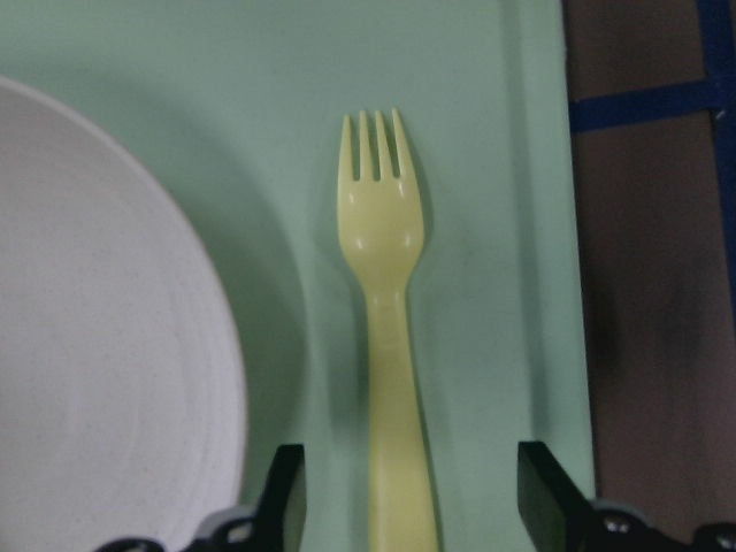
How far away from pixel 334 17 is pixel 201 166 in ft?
0.21

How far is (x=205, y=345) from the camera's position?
167 mm

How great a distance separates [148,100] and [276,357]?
3.65 inches

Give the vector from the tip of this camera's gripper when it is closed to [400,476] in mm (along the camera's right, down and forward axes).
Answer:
(-2, 5, 7)

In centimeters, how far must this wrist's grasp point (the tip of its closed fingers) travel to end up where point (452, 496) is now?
2.3

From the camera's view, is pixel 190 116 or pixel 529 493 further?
pixel 190 116

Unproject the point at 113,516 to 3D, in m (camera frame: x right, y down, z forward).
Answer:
(-0.085, 0.079, 0.176)

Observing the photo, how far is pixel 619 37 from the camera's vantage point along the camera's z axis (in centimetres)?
16.7

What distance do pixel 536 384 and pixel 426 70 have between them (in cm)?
10.5

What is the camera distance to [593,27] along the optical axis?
167 millimetres

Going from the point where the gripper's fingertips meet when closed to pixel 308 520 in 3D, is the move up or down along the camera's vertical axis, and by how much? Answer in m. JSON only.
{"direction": "down", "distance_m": 0.022}

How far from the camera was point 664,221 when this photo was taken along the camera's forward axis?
167 millimetres

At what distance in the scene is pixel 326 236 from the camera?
6.71 inches

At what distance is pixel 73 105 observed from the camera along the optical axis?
0.17 meters

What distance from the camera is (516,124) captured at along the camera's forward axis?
0.17 m

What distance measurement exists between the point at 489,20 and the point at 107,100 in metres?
0.12

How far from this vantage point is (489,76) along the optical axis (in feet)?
0.55

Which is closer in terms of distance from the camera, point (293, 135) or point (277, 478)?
point (277, 478)

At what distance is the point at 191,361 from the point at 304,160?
0.242ft

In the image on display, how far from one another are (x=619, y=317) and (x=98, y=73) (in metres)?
0.18

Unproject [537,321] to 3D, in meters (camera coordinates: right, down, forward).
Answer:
(0.053, 0.014, 0.168)

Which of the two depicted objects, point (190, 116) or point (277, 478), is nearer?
point (277, 478)

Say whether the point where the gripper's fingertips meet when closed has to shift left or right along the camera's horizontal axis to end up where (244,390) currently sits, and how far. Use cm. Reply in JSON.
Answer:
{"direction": "left", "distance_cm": 4.9}

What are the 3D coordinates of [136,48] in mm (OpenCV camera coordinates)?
(-75, -74, 172)

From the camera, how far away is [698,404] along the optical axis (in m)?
0.17
